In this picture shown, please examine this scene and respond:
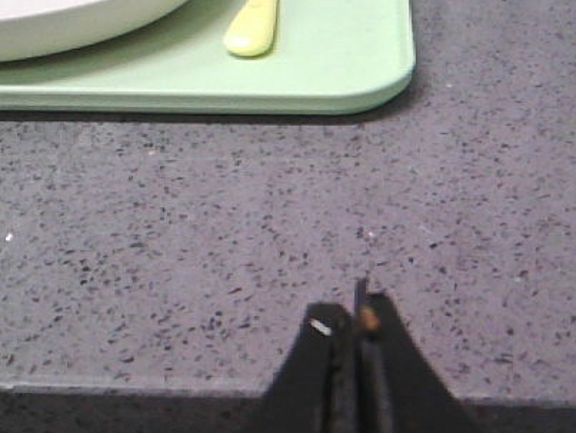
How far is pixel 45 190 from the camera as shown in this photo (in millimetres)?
252

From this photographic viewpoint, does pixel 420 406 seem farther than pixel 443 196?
No

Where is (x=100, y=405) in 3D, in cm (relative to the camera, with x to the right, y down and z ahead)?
(-4.6, 4.7, 18.4)

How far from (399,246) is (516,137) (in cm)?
7.9

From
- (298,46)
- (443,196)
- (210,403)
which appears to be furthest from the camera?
(298,46)

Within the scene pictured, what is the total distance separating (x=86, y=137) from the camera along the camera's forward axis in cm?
27.9

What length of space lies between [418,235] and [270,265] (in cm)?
4.8

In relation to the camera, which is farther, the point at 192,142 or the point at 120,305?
the point at 192,142

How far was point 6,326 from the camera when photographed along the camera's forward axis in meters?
0.202

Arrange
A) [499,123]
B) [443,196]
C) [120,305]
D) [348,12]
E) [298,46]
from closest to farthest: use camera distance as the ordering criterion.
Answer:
[120,305], [443,196], [499,123], [298,46], [348,12]

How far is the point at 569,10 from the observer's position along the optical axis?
1.174 feet

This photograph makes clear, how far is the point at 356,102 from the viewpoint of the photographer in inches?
10.67

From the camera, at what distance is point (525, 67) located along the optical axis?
0.308m

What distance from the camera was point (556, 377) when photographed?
6.90 inches

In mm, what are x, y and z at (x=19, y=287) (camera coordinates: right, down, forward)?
(-77, 20, 214)

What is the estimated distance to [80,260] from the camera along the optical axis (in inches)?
8.71

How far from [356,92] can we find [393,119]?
0.071ft

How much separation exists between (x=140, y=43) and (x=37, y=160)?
0.332 ft

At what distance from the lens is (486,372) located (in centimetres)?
17.8

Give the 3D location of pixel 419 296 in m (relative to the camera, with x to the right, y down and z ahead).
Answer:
(0.037, 0.023, 0.200)

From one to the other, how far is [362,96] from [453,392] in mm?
131

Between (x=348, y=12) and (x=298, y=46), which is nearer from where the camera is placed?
(x=298, y=46)

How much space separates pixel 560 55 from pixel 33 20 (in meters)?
0.233
